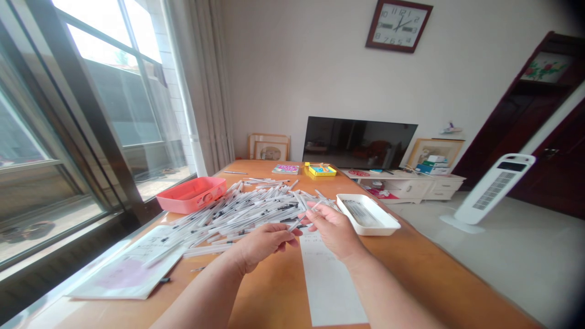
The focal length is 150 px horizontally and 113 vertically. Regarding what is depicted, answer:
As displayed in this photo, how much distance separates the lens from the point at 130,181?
75.2 cm

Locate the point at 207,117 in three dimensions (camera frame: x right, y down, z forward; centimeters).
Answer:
(-61.3, -48.5, 103.0)

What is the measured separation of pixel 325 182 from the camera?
2.755 ft

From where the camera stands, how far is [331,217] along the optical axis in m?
0.29

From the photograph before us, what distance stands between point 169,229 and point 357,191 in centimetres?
73.7

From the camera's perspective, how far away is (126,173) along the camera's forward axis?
73.3 cm

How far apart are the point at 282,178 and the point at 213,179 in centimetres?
35.7

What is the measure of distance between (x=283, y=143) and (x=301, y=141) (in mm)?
263

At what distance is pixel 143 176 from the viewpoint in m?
2.61

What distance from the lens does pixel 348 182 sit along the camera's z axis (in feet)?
2.82

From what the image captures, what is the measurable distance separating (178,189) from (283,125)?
4.440 ft

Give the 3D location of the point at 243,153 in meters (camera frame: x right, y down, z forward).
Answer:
(-0.664, -0.270, 1.903)

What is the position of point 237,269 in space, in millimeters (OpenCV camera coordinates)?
(-86, 203, 222)

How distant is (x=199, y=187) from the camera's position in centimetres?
62.9

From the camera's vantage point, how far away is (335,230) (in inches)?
10.30

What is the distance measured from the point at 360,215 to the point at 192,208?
1.802 feet

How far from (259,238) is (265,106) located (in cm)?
153.1

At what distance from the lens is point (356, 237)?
10.04 inches
